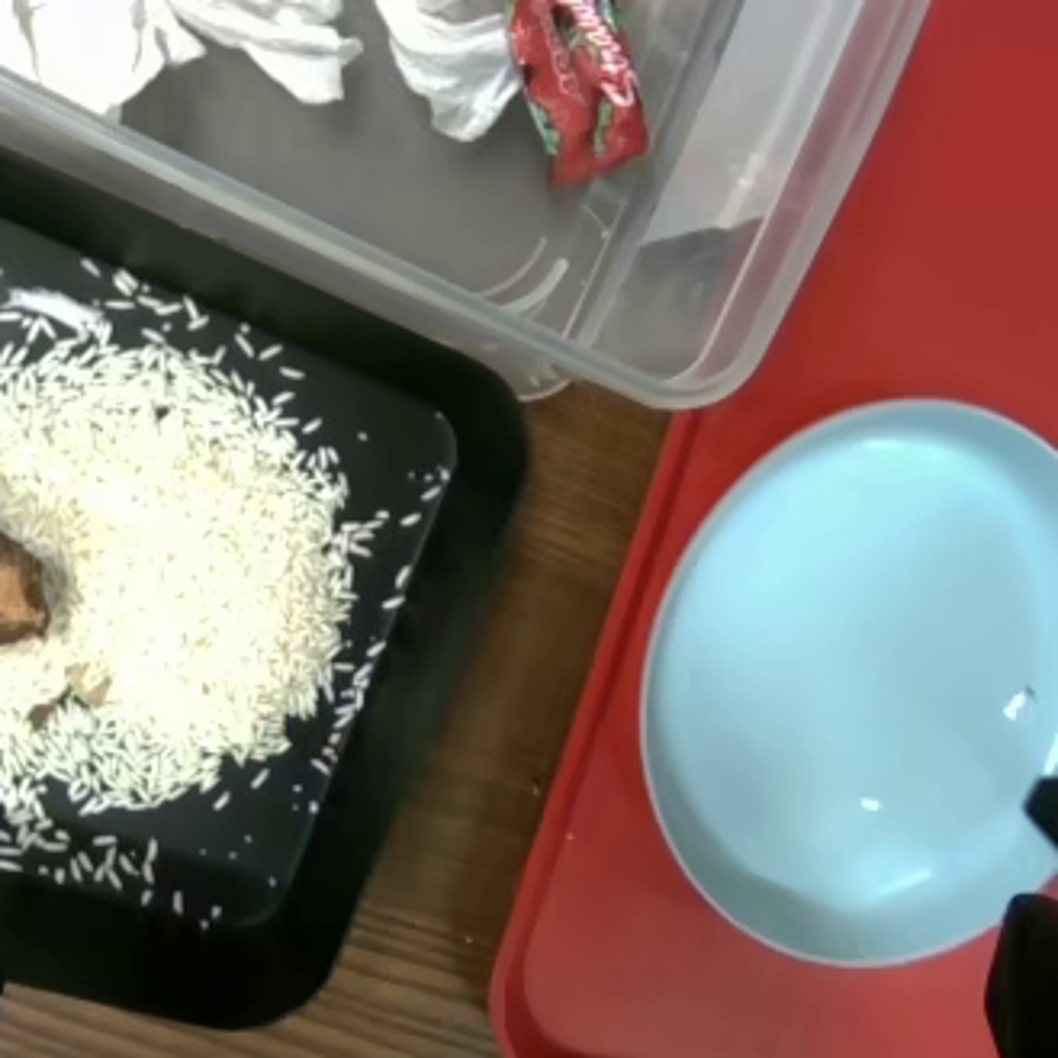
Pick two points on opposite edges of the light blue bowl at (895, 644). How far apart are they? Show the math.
Physical size ≈ 19.0 cm
Edges: (740, 927), (1036, 438)
Size in the image = √((1036 - 740)² + (927 - 438)²) = 572 px
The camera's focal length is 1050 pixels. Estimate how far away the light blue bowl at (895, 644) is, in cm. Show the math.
Distance = focal length · physical size / size in the image = 1050 · 19.0 / 572 = 34.9 cm
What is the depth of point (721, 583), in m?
0.33
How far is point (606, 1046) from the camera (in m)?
0.35
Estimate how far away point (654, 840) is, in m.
0.34
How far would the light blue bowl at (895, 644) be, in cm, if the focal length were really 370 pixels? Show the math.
Distance = focal length · physical size / size in the image = 370 · 19.0 / 572 = 12.3 cm
